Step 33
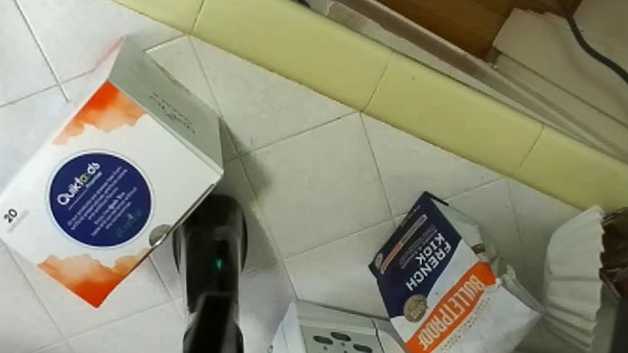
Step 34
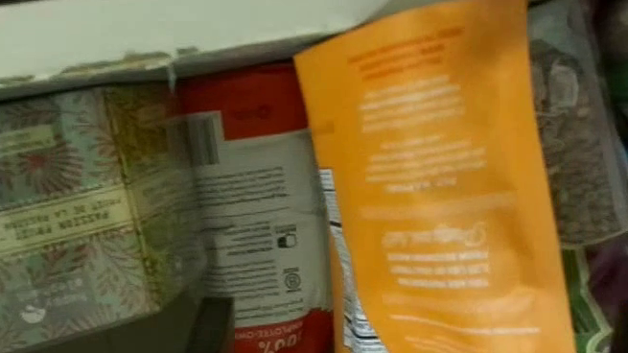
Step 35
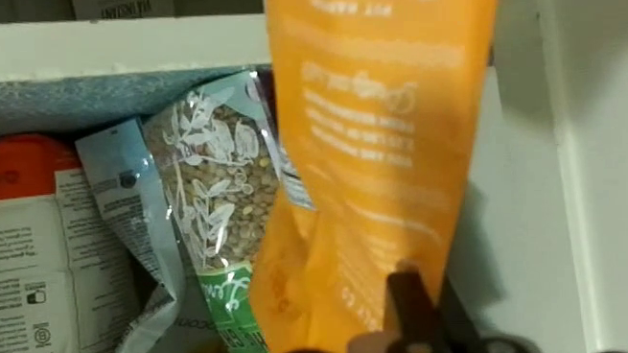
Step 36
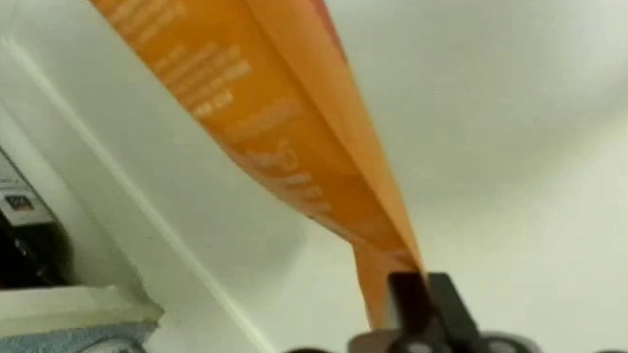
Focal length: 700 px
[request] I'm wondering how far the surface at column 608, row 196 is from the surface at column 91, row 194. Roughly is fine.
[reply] 16 in.
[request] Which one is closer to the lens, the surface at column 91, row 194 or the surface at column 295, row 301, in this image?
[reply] The surface at column 295, row 301.
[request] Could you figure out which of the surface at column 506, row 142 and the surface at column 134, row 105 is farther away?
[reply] The surface at column 134, row 105.
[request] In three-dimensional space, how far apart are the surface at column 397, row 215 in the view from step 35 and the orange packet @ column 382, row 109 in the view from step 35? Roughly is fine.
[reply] 1 in.
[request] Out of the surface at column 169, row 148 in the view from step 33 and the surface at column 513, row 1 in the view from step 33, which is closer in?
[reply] The surface at column 169, row 148 in the view from step 33.
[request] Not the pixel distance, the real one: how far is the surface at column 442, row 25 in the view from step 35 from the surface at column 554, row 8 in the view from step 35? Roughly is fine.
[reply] 13 in.
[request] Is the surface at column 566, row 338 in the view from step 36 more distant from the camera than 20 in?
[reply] No.
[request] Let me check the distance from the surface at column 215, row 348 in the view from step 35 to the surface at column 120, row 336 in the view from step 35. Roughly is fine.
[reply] 3 in.
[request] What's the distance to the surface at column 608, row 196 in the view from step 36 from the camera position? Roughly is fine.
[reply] 14 in.
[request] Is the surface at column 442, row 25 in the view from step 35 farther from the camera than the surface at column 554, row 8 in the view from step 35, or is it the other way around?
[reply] The surface at column 554, row 8 in the view from step 35.
